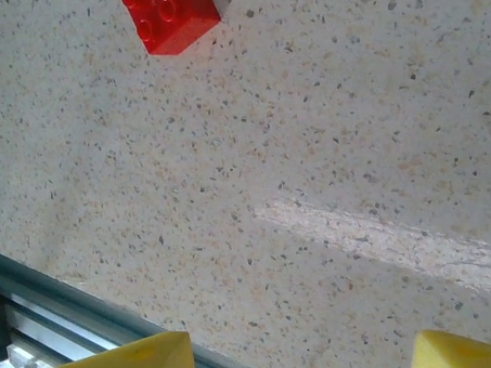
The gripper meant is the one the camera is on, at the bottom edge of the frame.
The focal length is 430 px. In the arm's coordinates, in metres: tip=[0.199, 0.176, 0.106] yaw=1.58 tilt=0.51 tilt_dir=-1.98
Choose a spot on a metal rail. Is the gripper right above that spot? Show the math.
Metal rail: pixel (54, 303)
Spot straight below the gripper: (408, 223)
Gap right in the picture ≈ -0.281 m
Gap up in the picture ≈ -0.111 m
Picture right, in the arm's axes = (cos(yaw), sin(yaw)) = (cos(1.58), sin(1.58)) = (-0.009, 1.000)
Picture up, in the arm's axes = (-sin(yaw), cos(yaw)) = (-1.000, -0.009)
Move = gap right × picture right + gap up × picture up = -0.281 × (-0.009, 1.000) + (-0.111) × (-1.000, -0.009) = (0.114, -0.280) m
Target = tip + move = (0.199, 0.176) + (0.114, -0.280) = (0.313, -0.104) m
Length of the move = √(0.114² + (-0.280)²) = 0.302 m
Lined up (within 0.02 m)? 0.302 ≥ 0.02, so no
